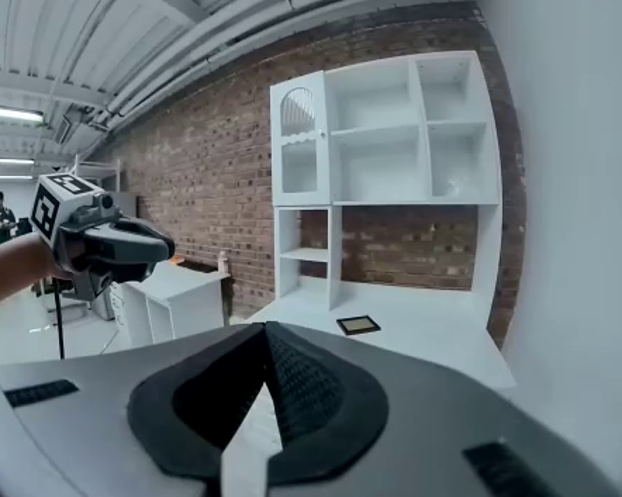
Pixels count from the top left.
Query: Looking at this photo, what's the depth of the point at (349,271)?
A. 0.6 m
B. 1.3 m
Result: B.
Query: Distance from camera to the point at (238,123): does it exceed 1 m?
A. No
B. Yes
Result: B.
Query: The point at (221,302) is how far from the camera?
A. 3.0 m
B. 1.6 m
Result: B.
Query: How far into the scene is the point at (362,123), counting from the camera?
A. 1.1 m
B. 2.0 m
C. 3.7 m
D. 6.8 m
Result: A.
Query: How far is the point at (227,268) from the point at (175,109)?
A. 3.3 m
B. 1.8 m
C. 6.0 m
Result: B.
Query: The point at (360,178) is it farther from camera than the point at (227,268)?
A. No
B. Yes
Result: A.
